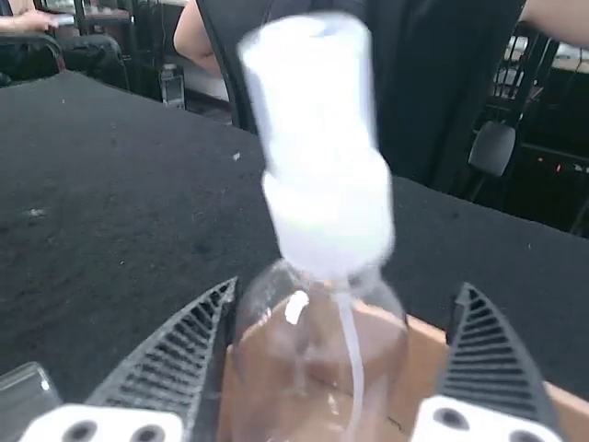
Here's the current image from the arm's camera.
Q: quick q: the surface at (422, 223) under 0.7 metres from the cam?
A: Yes.
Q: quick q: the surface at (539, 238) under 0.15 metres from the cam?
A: No.
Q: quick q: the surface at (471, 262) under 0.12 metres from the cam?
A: No.
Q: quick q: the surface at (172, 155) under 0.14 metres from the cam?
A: No.
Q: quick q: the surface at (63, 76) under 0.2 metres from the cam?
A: No.
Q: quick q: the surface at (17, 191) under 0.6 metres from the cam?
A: Yes.
